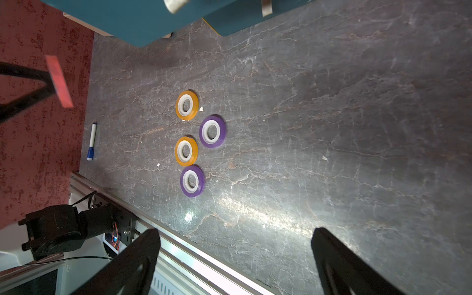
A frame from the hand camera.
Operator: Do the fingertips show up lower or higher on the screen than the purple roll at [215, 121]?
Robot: lower
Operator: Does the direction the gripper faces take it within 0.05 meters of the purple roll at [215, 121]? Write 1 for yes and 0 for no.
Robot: 1
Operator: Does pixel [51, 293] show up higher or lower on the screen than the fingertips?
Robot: lower
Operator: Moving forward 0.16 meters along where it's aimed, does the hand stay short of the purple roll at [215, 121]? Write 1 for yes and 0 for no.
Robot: 1
